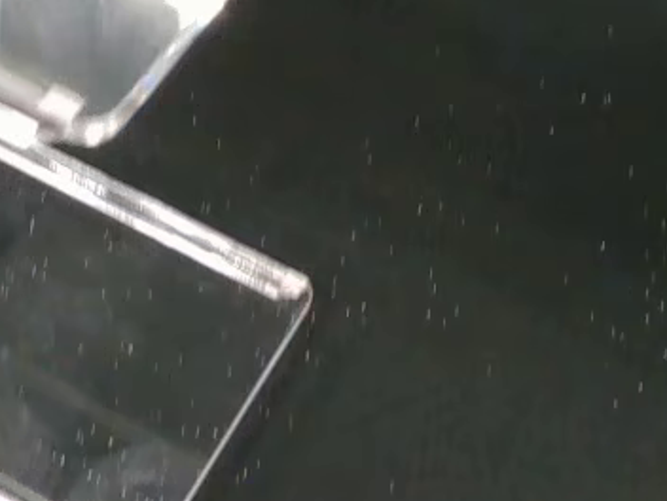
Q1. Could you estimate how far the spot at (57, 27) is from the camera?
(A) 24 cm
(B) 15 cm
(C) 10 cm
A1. (B)

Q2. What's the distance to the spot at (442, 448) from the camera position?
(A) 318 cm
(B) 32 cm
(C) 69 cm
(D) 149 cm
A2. (B)

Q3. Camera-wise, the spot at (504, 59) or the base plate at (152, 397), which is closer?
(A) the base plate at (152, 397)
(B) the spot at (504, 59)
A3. (A)

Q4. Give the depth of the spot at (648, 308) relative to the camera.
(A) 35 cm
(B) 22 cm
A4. (A)

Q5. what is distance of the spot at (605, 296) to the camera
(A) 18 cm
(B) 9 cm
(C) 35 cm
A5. (C)

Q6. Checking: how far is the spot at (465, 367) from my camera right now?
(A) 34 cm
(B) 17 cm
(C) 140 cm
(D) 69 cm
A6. (A)

